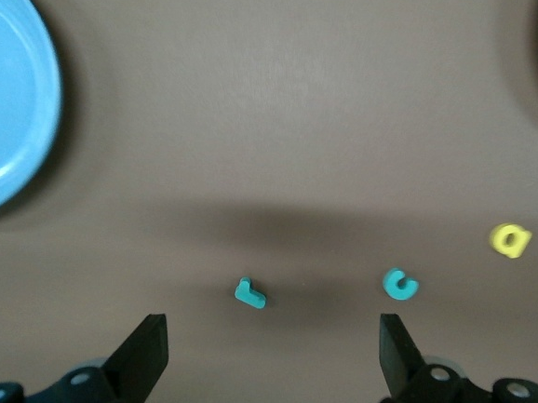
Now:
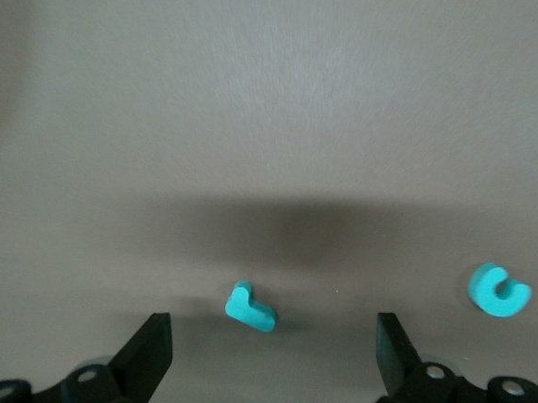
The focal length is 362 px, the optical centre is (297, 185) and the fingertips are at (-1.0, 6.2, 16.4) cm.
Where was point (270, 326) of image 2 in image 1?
[262, 304]
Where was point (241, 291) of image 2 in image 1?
[245, 283]
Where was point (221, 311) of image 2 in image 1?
[227, 289]
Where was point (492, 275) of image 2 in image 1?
[396, 275]
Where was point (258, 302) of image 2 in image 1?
[255, 290]
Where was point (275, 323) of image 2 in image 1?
[265, 303]
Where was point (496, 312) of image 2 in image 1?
[397, 297]
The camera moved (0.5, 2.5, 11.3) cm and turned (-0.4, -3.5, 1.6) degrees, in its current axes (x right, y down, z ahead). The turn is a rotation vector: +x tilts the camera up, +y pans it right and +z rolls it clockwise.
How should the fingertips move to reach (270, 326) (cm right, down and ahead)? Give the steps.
Same point in image 1: (262, 304)
Lens distortion: small
Without the rotation = (262, 304) rotated by (0.4, 3.5, -1.6) degrees = (288, 301)
Parallax in y = 301 - 326 = -25 px
Pixels from centre = 301 - 185 = 116 px
Depth = (focal length * move down - pixels from centre * move ahead) / parallax = (362 * 2.5 - 116 * 11.3) / (-25) = (905 - 1310.8) / (-25) = -405.8 / (-25) = 16.2 cm
Right of the camera = (x - centre x) * depth / focal length = (270 - 297) * 16.2 / 362 = -1.2 cm
Down from the camera = (y - centre y) * depth / focal length = (326 - 185) * 16.2 / 362 = 6.3 cm
Offset = (right, down, depth) - fingertips = (-1.2, 6.3, 16.2) - (-1.0, 6.2, 16.4) = (-0.2, 0.1, -0.2) cm
If I closed now, would that point be between the fingertips? yes
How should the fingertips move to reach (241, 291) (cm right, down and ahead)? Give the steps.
Same point in image 1: (245, 283)
Lens distortion: small
Without the rotation = (245, 283) rotated by (0.4, 3.5, -1.6) degrees = (270, 281)
Parallax in x = 270 - 241 = 29 px
Pixels from centre = 270 - 297 = -27 px
Depth = (focal length * move right - pixels from centre * move ahead) / parallax = (362 * 0.5 - (-27) * 11.3) / 29 = (181 - (-305.1)) / 29 = 486.1 / 29 = 16.8 cm
Right of the camera = (x - centre x) * depth / focal length = (241 - 297) * 16.8 / 362 = -2.6 cm
Down from the camera = (y - centre y) * depth / focal length = (291 - 185) * 16.8 / 362 = 4.9 cm
Offset = (right, down, depth) - fingertips = (-2.6, 4.9, 16.8) - (-1.0, 6.2, 16.4) = (-1.6, -1.3, 0.4) cm
If I closed now, would that point be between the fingertips? maybe
